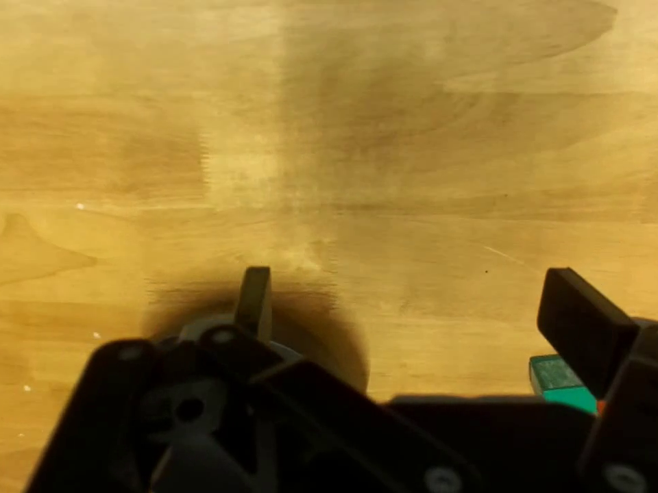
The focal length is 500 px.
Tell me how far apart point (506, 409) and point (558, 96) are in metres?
0.240

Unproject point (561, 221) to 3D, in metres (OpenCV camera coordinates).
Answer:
(0.144, -0.015, 0.314)

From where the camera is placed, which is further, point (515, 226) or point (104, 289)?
point (104, 289)

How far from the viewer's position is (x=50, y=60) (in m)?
0.295

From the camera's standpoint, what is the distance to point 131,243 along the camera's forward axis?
13.53 inches

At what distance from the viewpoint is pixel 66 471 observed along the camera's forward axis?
7.5 centimetres

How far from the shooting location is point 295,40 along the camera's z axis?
28.0cm

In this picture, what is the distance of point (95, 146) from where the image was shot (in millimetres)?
316

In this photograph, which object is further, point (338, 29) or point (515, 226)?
point (515, 226)

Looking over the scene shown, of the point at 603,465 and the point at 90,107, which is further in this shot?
the point at 90,107

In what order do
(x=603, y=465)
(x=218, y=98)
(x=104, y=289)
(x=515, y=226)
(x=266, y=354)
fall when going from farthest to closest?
(x=104, y=289), (x=515, y=226), (x=218, y=98), (x=266, y=354), (x=603, y=465)

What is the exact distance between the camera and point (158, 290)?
0.359 meters

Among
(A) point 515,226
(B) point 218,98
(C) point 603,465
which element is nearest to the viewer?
(C) point 603,465

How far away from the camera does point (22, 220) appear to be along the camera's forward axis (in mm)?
342

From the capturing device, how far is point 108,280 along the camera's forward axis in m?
0.359

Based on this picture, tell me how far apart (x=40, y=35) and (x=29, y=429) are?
1.085 ft

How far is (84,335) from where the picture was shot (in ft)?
1.255

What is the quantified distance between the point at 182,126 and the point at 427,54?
0.150 meters

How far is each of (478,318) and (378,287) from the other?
0.072 metres

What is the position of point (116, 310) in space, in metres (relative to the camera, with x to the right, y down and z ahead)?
(-0.158, 0.048, 0.370)

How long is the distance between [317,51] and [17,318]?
0.301m

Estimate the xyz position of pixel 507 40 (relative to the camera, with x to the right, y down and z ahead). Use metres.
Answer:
(0.096, -0.110, 0.272)

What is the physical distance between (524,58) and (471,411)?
0.239m
